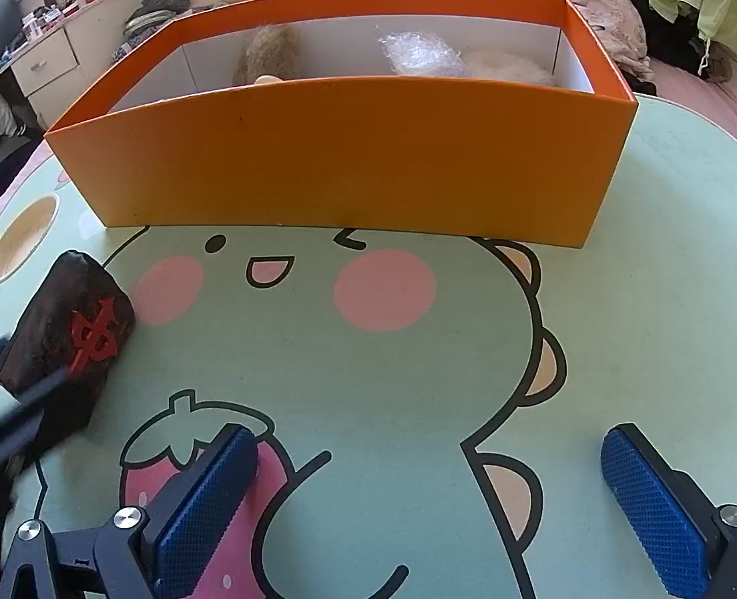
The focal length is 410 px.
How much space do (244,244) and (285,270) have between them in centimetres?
2.6

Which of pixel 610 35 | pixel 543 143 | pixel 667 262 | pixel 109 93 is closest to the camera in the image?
pixel 543 143

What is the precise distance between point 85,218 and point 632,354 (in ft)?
0.932

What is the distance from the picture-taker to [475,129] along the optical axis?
11.2 centimetres

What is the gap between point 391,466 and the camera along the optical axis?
0.108 m

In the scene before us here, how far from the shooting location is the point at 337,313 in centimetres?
14.0

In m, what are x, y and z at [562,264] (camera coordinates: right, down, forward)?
(0.071, -0.014, 0.140)

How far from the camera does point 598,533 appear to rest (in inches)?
3.40

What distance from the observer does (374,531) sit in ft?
0.323

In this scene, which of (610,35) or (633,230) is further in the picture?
(610,35)

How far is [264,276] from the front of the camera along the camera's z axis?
0.506ft

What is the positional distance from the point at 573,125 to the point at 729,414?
11.0 cm

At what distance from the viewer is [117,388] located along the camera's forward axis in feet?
0.442

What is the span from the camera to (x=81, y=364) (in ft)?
0.390

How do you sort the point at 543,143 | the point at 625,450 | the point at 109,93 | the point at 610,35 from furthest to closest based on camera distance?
the point at 610,35
the point at 109,93
the point at 543,143
the point at 625,450

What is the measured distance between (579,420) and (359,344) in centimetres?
7.3

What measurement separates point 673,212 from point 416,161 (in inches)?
4.97

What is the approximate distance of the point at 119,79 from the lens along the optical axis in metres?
0.180

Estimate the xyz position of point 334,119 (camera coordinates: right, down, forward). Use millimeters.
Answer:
(-11, -54, 116)

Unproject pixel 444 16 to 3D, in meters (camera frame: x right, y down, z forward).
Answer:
(0.035, -0.154, 0.182)

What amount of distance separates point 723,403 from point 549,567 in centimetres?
8.3

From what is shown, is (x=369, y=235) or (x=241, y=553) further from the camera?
(x=369, y=235)
